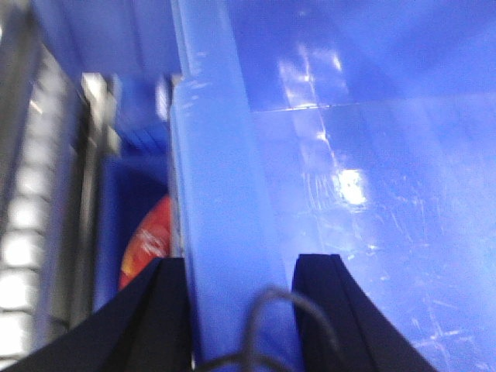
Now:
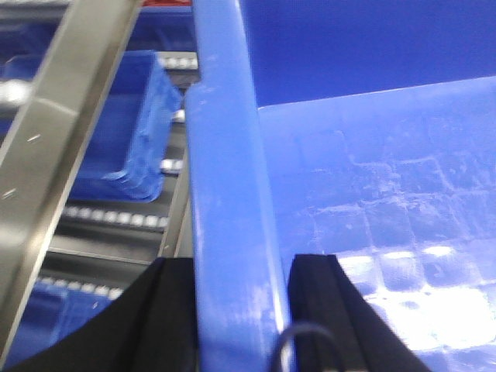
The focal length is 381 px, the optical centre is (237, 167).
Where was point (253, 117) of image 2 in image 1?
moved
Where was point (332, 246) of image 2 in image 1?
[290, 181]
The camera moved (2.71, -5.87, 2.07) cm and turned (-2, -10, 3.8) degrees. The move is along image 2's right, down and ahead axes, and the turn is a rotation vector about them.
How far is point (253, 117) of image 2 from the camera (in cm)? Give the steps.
Match in image 1: it moved, so can't triangulate
Estimated depth ≈ 10.3 cm
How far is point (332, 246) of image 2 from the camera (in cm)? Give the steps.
Match in image 1: (290, 181)
Lens distortion: small
With the camera's turn undone = (290, 181) rotated by (2, 10, -3.8) degrees = (361, 162)
Parallax in y = 162 − 246 = -84 px
Pixels from centre = 162 − 167 = -5 px
Depth = (focal length × move down − pixels from centre × move ahead) / parallax = (381 × (-5.87) − (-5) × 2.07) / (-84) = (-2236.47 − (-10.35)) / (-84) = -2226.12 / (-84) = 26.5 cm
